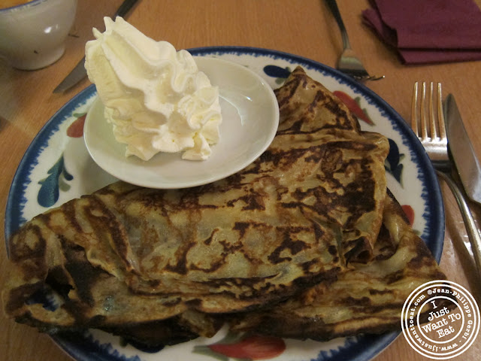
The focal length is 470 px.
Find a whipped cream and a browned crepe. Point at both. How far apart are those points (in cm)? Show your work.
Whipped cream: pixel (152, 94), depth ≈ 26.2 cm
Browned crepe: pixel (355, 291), depth ≈ 23.5 cm
Difference in the image plane ≈ 14.9 cm
Depth difference = 26.2 − 23.5 = 2.7 cm
Total distance = √(difference in the image plane² + depth difference²) = √(14.9² + 2.7²) = 15.1 cm
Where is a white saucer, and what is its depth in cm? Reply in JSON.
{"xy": [225, 156], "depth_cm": 28.7}
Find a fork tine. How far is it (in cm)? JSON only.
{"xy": [440, 113], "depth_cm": 34.3}
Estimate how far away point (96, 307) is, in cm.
22.5
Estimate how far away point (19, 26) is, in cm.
33.5
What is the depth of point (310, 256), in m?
0.24
